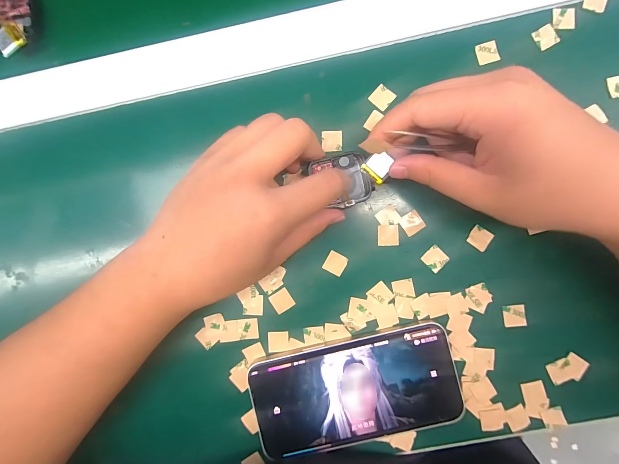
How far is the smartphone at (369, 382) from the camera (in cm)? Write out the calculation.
Opposite edges: (255, 412), (456, 368)
Real span across the view ~ 14.8 cm
Span in pixels = sqrt((456 - 255)**2 + (412 - 368)**2) = 206 px
Focal length ~ 300 px
Distance = focal length * real span / span in pixels = 300 * 14.8 / 206 = 21.6 cm
